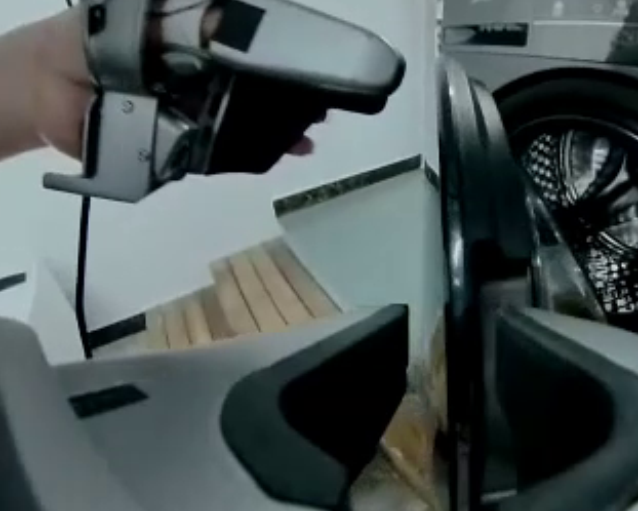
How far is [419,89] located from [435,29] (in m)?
0.366

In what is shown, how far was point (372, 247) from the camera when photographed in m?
1.381

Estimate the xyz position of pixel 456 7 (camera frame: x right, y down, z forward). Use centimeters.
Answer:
(17.9, -37.1, 33.5)

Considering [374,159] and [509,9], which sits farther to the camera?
[374,159]

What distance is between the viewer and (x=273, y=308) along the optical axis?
1.236 metres

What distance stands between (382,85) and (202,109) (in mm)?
100

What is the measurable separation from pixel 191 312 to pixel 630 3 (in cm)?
147.6

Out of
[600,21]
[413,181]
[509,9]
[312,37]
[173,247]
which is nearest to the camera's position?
[312,37]

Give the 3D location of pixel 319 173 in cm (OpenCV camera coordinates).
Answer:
(-1.3, -39.8, 156.2)

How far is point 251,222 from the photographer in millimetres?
1550

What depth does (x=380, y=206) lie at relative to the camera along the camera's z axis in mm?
1570

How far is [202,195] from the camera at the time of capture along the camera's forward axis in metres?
1.399

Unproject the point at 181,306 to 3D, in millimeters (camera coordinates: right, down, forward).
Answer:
(-545, 214, 1341)

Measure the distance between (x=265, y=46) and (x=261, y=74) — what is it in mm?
12

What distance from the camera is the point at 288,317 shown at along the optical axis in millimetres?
1197

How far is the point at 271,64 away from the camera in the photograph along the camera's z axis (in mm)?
117

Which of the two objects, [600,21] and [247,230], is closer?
[600,21]

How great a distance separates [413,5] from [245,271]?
153.0 cm

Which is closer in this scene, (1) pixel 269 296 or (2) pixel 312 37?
(2) pixel 312 37

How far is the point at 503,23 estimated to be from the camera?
266 mm

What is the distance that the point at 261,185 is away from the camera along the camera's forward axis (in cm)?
147.8

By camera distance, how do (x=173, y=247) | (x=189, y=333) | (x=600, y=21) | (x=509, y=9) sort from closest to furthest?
1. (x=600, y=21)
2. (x=509, y=9)
3. (x=189, y=333)
4. (x=173, y=247)

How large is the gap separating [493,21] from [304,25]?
348 mm
